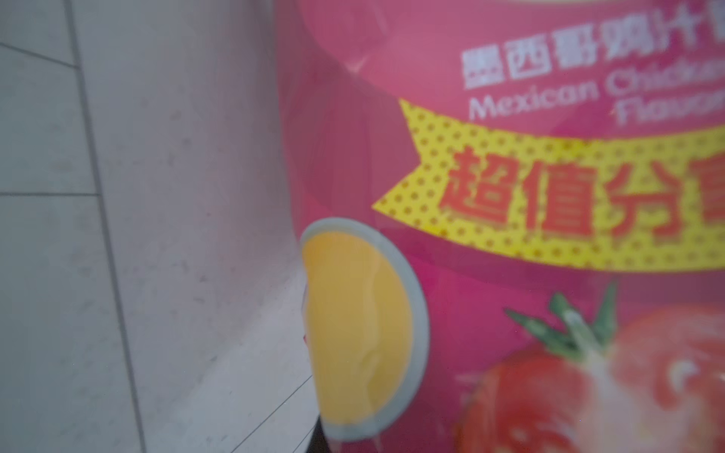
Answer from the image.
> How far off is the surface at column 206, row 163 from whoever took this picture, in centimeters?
It's about 12.5 centimeters away.
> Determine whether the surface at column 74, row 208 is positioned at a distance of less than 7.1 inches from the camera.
yes
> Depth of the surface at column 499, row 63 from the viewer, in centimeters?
Around 6.3 centimeters.
